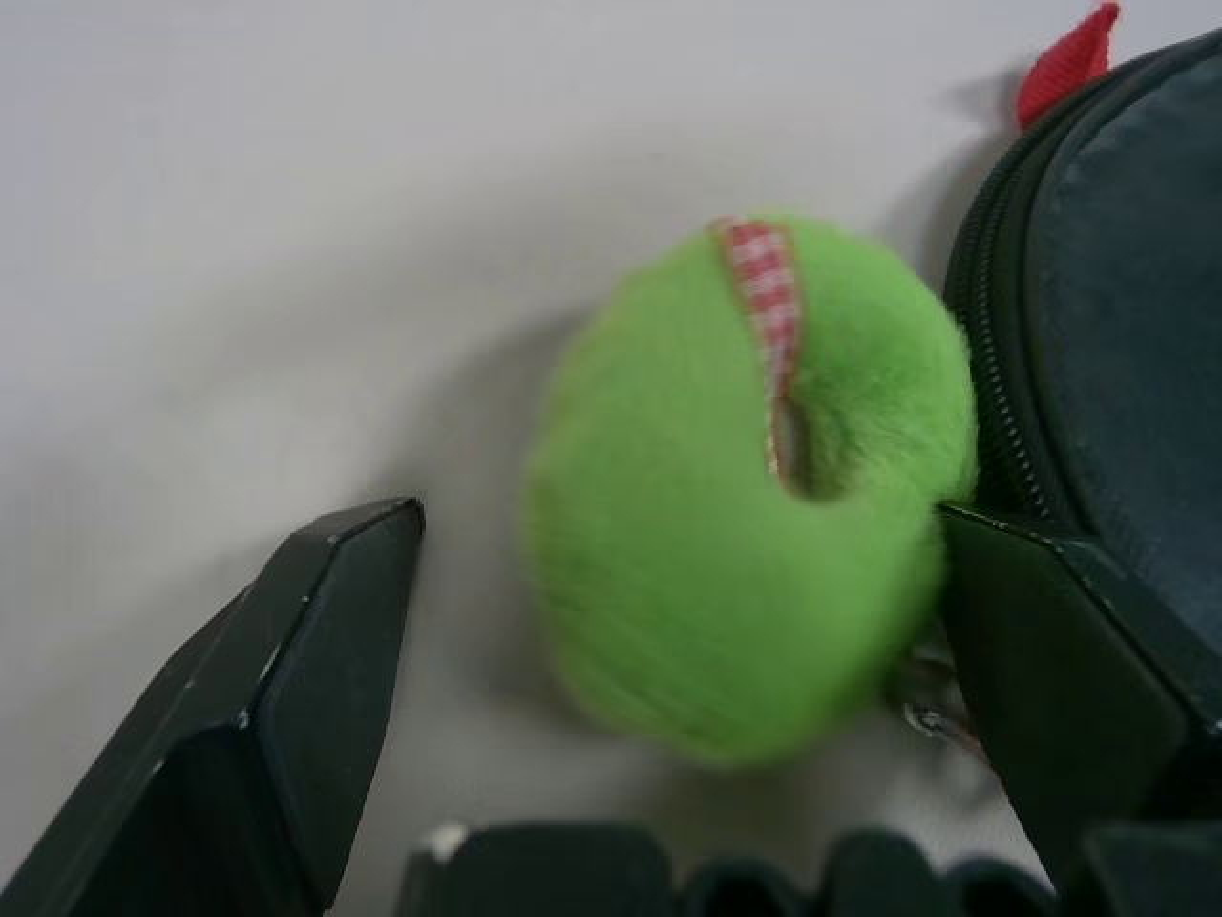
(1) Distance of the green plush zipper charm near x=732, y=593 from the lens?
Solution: 80 millimeters
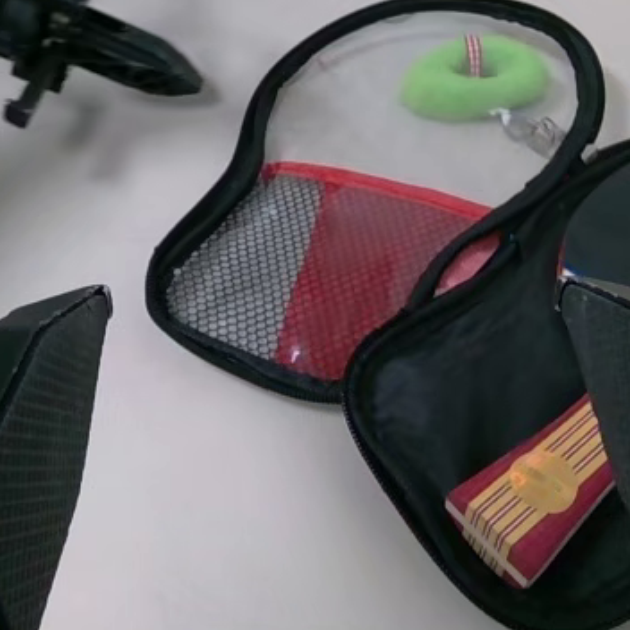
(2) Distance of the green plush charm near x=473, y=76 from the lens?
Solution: 374 millimeters
